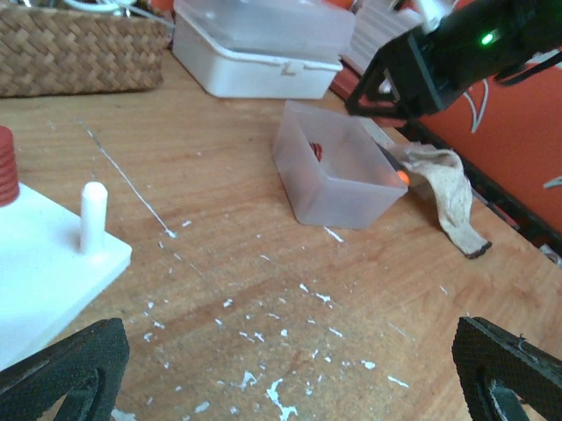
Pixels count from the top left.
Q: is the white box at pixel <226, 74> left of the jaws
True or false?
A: True
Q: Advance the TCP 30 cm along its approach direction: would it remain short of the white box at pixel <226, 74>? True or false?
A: True
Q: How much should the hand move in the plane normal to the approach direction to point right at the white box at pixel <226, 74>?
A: 8.8 cm to the left, 4.4 cm up
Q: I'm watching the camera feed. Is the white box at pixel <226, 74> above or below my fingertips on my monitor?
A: Above
